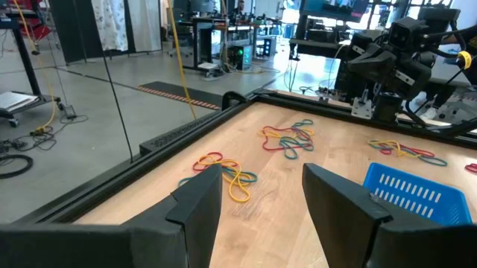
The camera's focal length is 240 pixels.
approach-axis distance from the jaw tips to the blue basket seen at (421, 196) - 19.5 centimeters
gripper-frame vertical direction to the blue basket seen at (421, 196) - down
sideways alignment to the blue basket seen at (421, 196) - right by 24.7 centimeters
